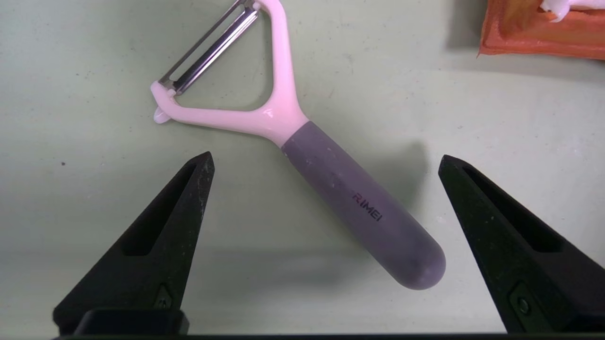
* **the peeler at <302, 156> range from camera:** 121 mm
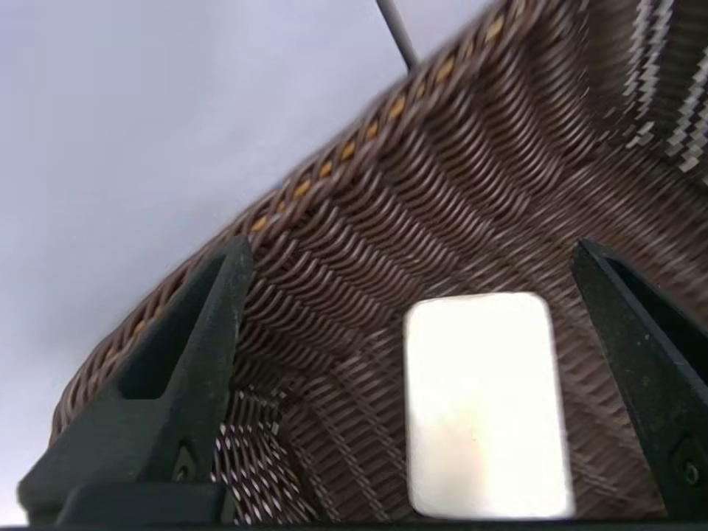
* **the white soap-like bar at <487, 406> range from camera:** 181 mm
